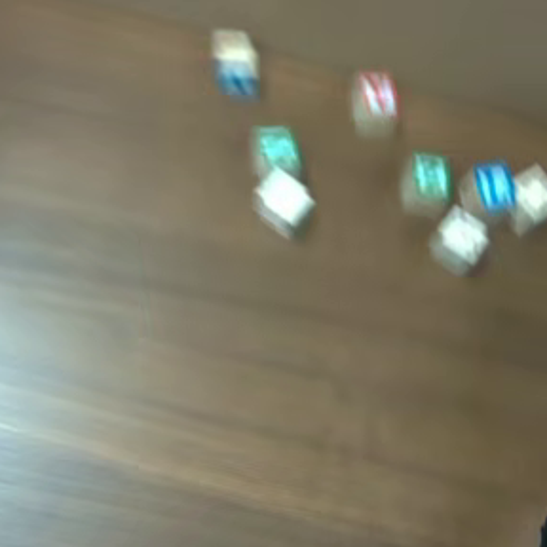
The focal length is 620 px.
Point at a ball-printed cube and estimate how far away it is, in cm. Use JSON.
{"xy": [426, 171], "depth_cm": 52.5}
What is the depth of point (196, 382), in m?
0.468
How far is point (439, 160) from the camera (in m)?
0.561
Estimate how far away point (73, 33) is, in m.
0.569
